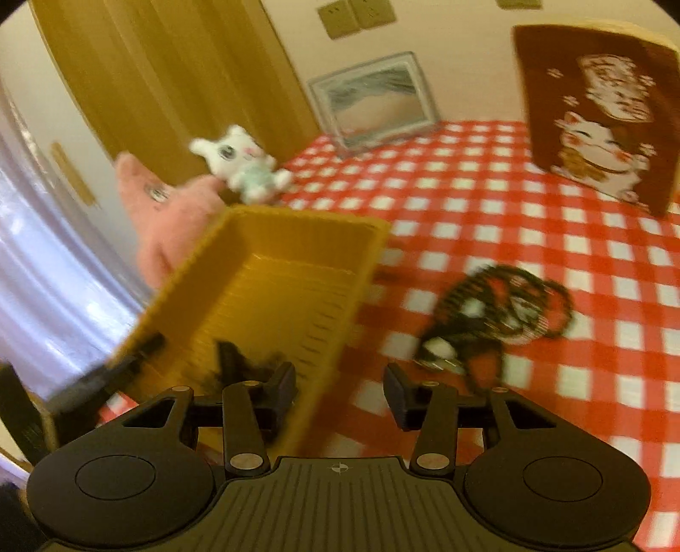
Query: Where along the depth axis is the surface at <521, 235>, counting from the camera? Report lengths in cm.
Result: 31.3 centimetres, roughly.
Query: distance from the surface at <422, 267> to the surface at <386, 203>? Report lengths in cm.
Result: Roughly 15.3 centimetres.
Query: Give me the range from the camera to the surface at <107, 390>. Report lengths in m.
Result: About 0.209 metres from the camera.
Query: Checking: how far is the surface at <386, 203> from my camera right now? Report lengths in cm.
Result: Close to 44.9 centimetres.
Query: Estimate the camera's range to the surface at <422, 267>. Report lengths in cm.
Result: 33.9 centimetres from the camera.
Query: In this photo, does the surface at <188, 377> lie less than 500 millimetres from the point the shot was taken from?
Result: yep
